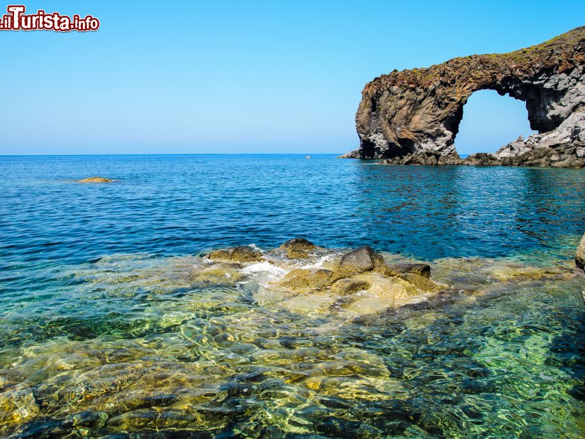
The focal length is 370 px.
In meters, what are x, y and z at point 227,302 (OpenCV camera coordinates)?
(-1.93, 2.48, 11.04)

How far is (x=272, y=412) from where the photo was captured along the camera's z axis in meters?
6.29

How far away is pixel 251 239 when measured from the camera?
19780 millimetres

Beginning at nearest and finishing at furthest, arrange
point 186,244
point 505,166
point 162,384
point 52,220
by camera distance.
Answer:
point 162,384 < point 186,244 < point 52,220 < point 505,166

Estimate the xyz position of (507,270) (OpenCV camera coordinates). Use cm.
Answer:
(808, 193, 1387)

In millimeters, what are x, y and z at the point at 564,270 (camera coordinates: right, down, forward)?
(10111, 1888, 13708)

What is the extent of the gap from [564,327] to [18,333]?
44.0 feet

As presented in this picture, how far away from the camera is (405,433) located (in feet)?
19.0

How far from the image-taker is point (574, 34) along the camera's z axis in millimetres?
74884

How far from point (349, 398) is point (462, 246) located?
13.6 meters

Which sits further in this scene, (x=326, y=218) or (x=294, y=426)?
(x=326, y=218)

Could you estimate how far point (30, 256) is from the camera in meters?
16.0

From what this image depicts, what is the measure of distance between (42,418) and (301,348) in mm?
4865

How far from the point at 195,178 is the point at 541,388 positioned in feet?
206

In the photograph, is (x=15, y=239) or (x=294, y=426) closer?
(x=294, y=426)

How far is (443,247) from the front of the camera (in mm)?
17843

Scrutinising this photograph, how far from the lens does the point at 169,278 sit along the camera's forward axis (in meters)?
13.2

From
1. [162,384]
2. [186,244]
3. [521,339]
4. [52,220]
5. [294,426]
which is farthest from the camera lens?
[52,220]

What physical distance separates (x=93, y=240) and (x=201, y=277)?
912 cm

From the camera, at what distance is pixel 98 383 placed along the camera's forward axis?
700cm

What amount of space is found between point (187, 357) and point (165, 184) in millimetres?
48738

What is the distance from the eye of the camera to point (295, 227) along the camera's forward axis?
22.7 meters

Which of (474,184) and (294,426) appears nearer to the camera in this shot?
(294,426)
